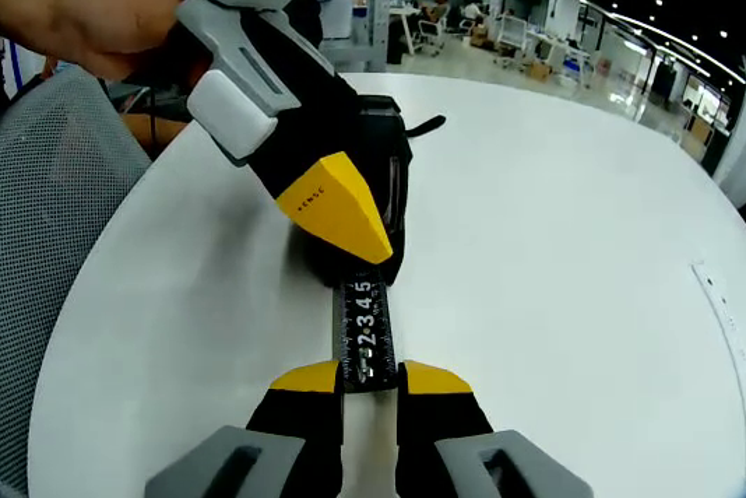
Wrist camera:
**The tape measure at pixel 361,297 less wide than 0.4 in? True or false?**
False.

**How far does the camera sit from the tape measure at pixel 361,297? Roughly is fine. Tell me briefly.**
The tape measure at pixel 361,297 appears at a camera distance of 14 cm.

